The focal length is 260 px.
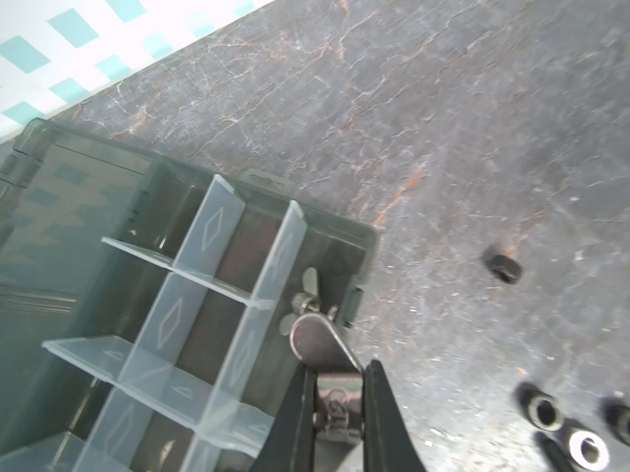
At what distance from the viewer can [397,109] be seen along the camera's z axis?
0.258 metres

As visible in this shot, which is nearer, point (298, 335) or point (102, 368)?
point (298, 335)

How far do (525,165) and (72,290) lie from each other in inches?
17.17

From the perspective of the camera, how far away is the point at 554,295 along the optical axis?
19.5 cm

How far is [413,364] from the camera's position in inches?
8.02

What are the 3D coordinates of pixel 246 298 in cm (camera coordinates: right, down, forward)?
(-4.6, 4.0, 18.8)

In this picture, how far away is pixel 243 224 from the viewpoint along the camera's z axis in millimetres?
254

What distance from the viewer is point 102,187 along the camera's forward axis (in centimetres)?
29.4

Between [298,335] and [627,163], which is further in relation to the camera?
[627,163]

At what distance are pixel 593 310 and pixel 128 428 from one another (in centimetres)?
36.0

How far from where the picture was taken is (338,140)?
0.262m

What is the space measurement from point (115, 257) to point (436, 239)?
0.266 meters

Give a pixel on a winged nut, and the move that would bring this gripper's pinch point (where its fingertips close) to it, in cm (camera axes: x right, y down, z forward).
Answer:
(315, 343), offset (-0.8, -1.9, -1.7)

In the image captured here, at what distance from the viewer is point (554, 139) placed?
222 millimetres

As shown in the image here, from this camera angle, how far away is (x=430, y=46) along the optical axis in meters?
0.268

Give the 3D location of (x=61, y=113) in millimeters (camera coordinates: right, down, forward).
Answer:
(-293, -133, 332)

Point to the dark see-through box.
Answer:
(78, 205)

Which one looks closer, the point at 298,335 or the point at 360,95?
the point at 298,335

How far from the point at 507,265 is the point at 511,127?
13.2 centimetres
